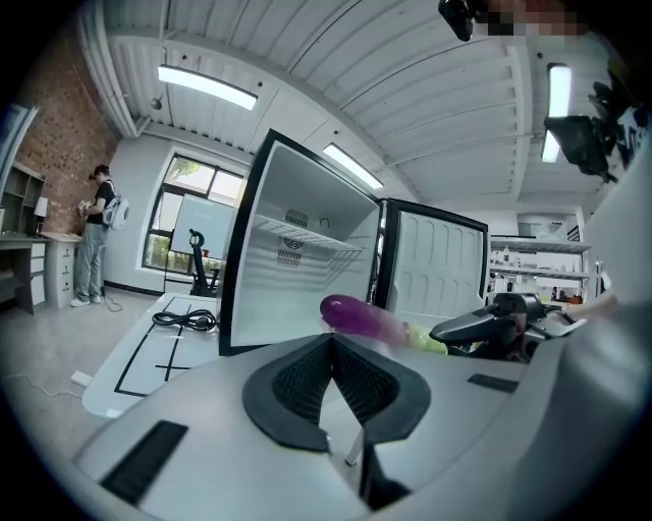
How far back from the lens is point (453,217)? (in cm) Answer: 44.4 centimeters
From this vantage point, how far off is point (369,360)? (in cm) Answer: 7.1 centimeters
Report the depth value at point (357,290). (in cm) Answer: 51.3 centimeters
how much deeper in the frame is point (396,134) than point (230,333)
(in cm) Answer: 142.5 centimeters
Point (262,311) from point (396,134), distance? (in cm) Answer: 252.1 centimeters
